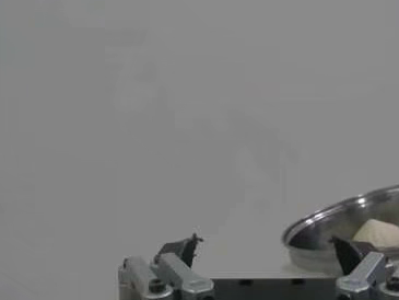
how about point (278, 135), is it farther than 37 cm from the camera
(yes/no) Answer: yes
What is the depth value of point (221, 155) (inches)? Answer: 26.4 in, roughly.
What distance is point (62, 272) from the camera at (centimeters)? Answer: The depth is 66.6 cm.
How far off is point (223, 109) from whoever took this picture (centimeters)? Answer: It's roughly 67.2 cm from the lens.
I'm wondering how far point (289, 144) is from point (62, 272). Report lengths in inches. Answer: ~18.5 in
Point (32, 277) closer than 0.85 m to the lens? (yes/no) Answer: yes
